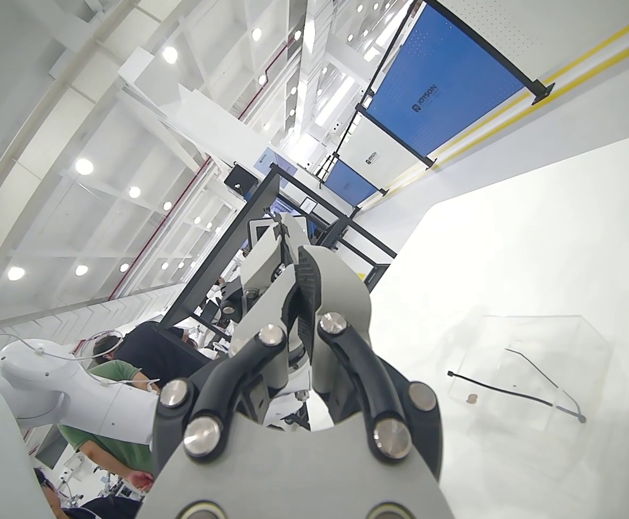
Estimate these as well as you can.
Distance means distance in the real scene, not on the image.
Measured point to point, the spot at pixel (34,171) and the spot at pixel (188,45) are 2.0 m apart.
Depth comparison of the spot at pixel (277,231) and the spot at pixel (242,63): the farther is the spot at pixel (242,63).
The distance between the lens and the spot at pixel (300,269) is 0.1 m.
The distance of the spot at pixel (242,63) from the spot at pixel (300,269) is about 4.4 m.
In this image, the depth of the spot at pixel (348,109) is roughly 4.2 m.
